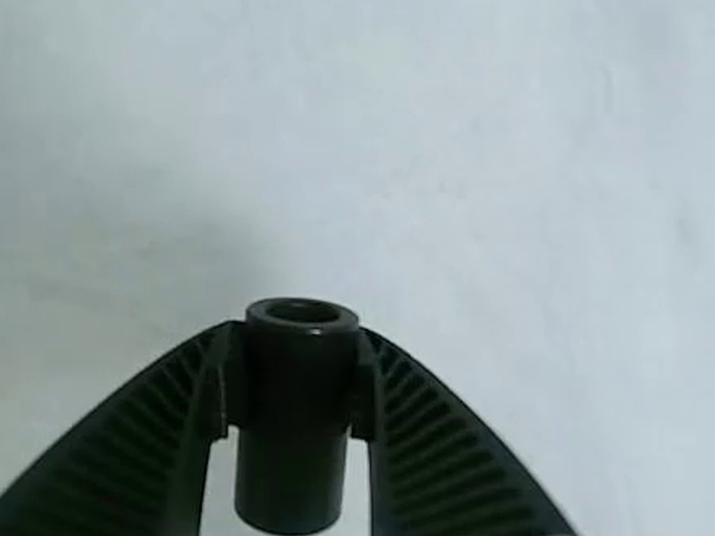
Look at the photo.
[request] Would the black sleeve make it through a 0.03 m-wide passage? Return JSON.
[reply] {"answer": true}
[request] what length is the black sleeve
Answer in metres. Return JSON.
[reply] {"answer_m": 0.041}
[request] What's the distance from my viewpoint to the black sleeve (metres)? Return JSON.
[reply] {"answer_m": 0.122}
